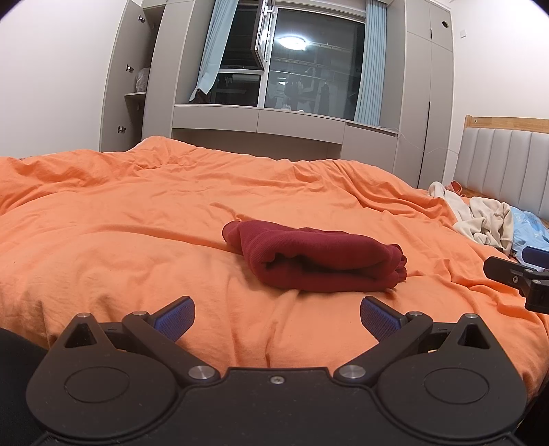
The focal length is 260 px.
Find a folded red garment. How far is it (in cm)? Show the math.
Pixel: (316, 262)
Edges: (309, 292), (317, 229)
Span in pixels = √((317 - 309)² + (292 - 229)²) = 64 px
Physical span ≈ 6.8 cm
Depth = focal length × physical span / span in pixels = 260 × 6.8 / 64 = 27.6 cm
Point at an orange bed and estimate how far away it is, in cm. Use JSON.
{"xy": [137, 240], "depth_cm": 26.5}
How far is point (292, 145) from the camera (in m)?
2.01
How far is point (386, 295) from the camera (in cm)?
29.6
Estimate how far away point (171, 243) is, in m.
0.30
